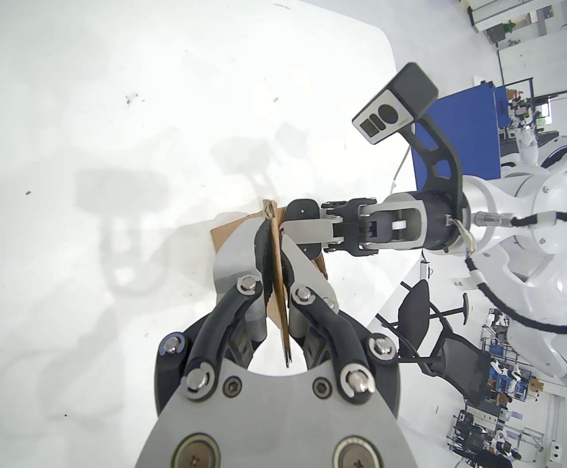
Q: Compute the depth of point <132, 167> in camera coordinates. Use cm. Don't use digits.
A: eighteen centimetres
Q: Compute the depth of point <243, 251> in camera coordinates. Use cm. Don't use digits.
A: ten centimetres
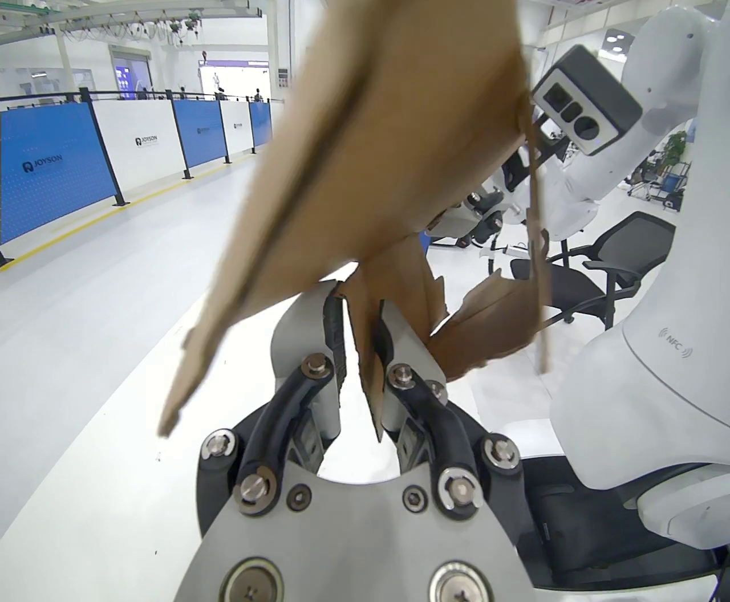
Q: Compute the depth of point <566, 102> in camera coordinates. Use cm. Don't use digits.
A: seventeen centimetres
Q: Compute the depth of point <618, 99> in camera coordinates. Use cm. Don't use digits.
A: sixteen centimetres
